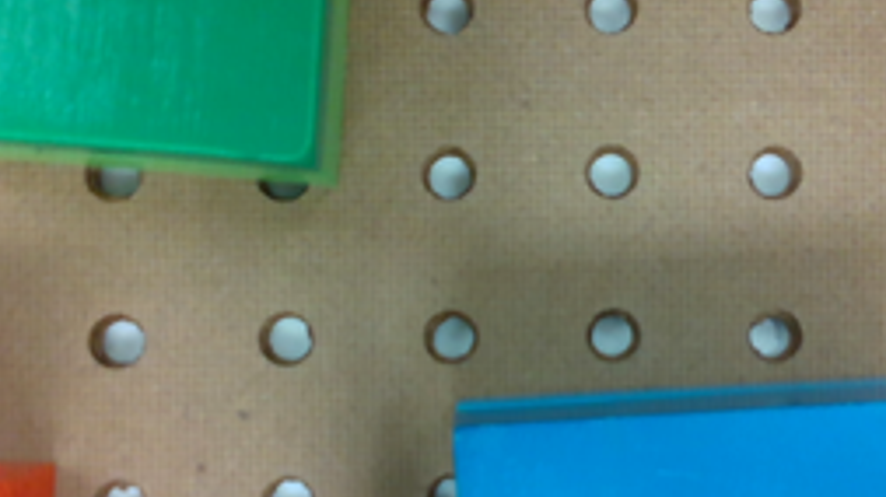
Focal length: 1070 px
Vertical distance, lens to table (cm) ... 16.6
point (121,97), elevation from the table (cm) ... 3.1
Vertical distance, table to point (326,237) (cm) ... 0.0
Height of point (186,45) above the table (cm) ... 3.1
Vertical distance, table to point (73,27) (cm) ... 3.1
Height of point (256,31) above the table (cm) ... 3.1
